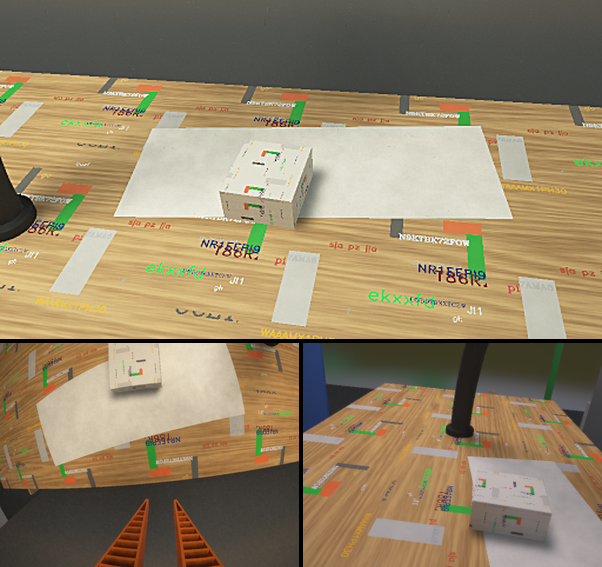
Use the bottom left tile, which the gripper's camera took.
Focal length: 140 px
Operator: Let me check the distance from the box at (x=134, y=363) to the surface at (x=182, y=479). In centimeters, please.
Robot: 32.3 cm
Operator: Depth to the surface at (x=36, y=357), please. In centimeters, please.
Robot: 33.0 cm
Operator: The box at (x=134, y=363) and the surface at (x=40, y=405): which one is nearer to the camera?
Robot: The box at (x=134, y=363)
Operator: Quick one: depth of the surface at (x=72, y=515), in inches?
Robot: 23.7 in
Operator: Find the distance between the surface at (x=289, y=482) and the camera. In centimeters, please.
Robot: 49.0 cm
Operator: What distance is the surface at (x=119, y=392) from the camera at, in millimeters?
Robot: 348 mm
